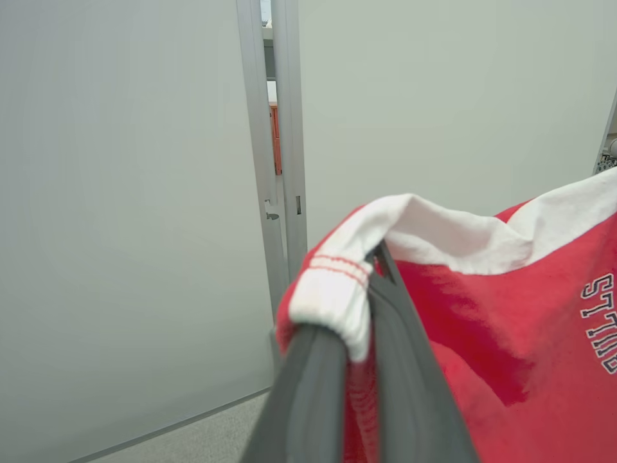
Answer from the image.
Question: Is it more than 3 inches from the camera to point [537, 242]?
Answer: Yes

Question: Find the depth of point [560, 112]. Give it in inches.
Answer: Approximately 28.2 inches

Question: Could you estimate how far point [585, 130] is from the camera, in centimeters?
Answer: Approximately 78.1 centimeters

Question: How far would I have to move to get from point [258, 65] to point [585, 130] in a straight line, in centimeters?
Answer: Approximately 92.1 centimeters

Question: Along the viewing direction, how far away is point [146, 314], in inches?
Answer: Approximately 21.4 inches

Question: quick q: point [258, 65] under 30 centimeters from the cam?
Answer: No

